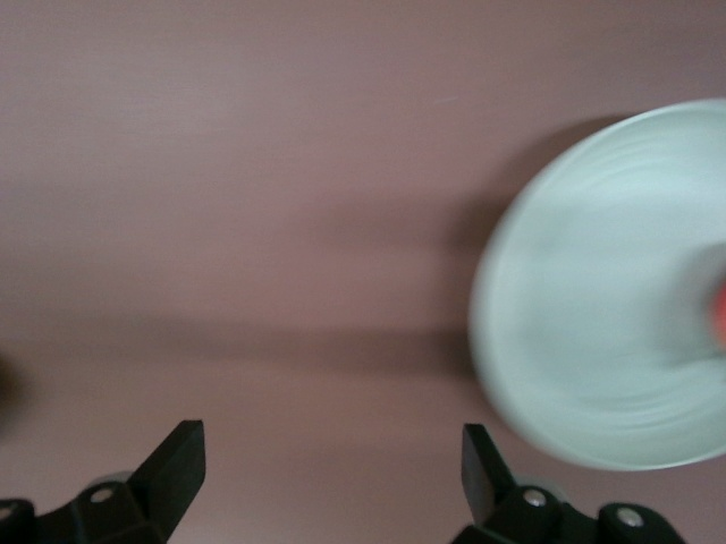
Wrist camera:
[request] Farther one, pixel column 464, row 500 or the green plate at pixel column 600, row 283?
[reply] pixel column 464, row 500
[request] Farther one, pixel column 708, row 376 or pixel column 199, row 37?
[reply] pixel column 708, row 376
[request] Farther one, pixel column 261, row 227 or pixel column 415, row 462?
[reply] pixel column 415, row 462
[request] How far back from the lens is pixel column 681, row 396? (in cm) Leave out the unit.
[reply] 29.2
[request] Is the camera more than 10 cm away from pixel column 577, row 334?
[reply] Yes.
[request] Any idea how far pixel column 199, row 37 is from the green plate at pixel column 600, row 283? (in cm) Leave out the unit.
[reply] 27.9
